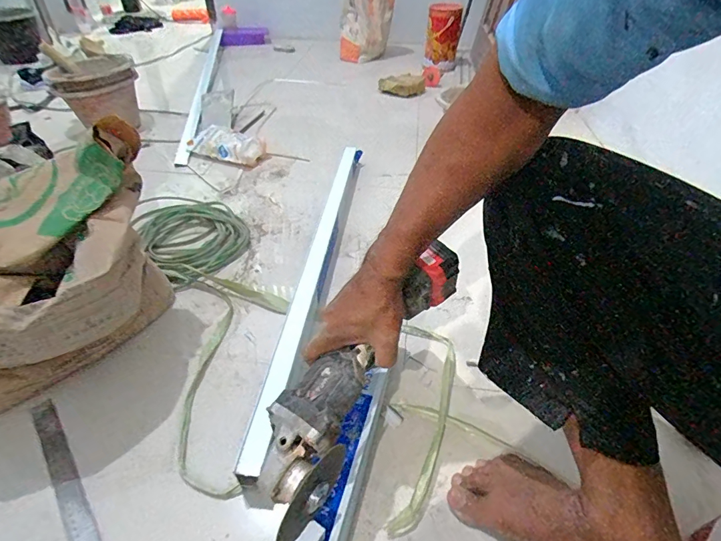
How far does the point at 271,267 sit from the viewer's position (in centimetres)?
86.3

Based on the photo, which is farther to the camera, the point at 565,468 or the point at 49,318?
the point at 565,468

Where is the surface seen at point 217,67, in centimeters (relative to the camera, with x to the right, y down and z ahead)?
(-66.6, -94.7, 189.2)

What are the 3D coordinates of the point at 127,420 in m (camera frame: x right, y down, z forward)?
(-0.347, 0.223, 0.603)

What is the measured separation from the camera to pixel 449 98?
1249 millimetres

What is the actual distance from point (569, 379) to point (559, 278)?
109mm

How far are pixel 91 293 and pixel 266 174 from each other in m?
0.741

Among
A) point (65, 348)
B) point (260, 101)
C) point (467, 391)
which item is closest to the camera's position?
point (65, 348)

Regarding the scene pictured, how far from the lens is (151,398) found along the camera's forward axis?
636 millimetres

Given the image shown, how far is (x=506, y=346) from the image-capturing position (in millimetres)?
483

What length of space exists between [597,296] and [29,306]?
623mm

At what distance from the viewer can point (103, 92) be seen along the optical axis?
1246mm

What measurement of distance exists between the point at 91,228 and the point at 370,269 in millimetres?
389

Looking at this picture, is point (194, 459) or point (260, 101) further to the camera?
point (260, 101)

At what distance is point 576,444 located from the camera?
1.462 ft

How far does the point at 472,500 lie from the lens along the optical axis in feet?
1.663

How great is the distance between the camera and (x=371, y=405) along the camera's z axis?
547mm

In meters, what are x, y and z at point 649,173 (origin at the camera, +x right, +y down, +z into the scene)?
(0.272, -0.091, 0.381)

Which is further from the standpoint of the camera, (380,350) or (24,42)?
(24,42)

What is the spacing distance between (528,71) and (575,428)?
1.179 feet

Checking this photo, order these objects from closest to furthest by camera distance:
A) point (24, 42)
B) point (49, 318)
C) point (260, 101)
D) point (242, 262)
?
point (49, 318) < point (242, 262) < point (260, 101) < point (24, 42)

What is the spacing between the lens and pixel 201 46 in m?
2.186

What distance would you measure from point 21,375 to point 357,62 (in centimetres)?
187.7
